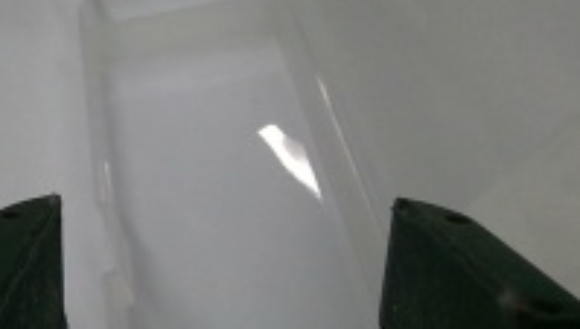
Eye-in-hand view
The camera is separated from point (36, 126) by 20.8 centimeters.
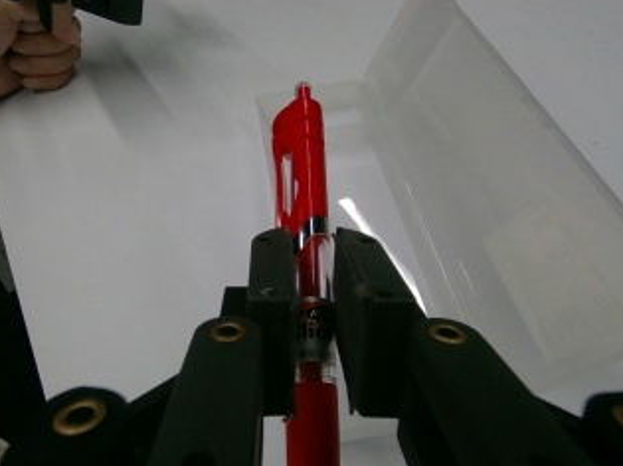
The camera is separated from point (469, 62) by 20.8 centimeters.
